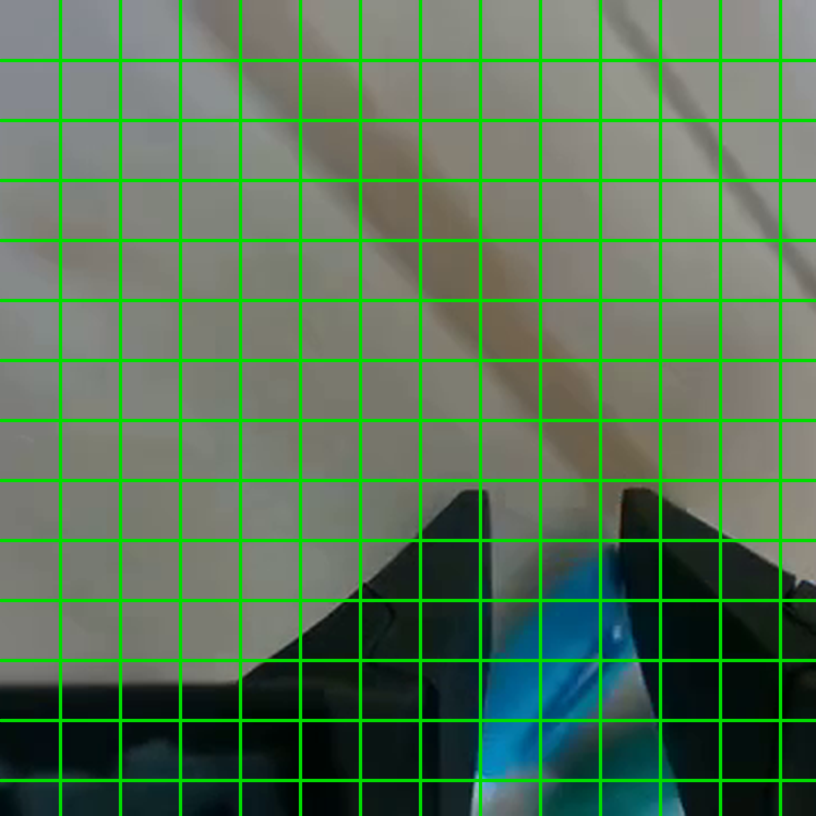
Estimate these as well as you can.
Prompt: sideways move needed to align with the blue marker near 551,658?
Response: Left: 0.003 m

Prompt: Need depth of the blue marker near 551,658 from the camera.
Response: 0.114 m

